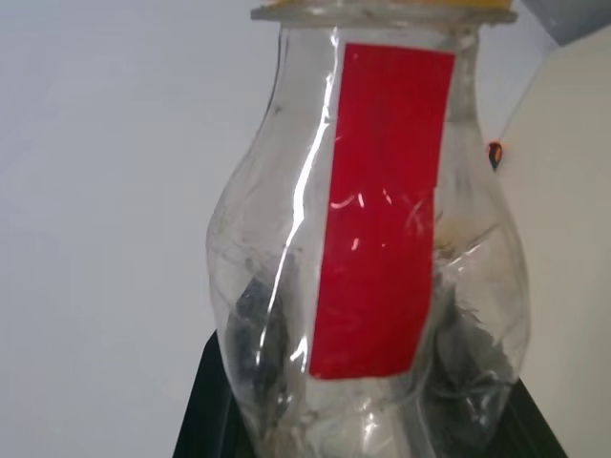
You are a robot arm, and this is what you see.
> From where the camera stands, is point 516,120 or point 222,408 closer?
point 222,408
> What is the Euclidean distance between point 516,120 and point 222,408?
It's about 0.733 meters.
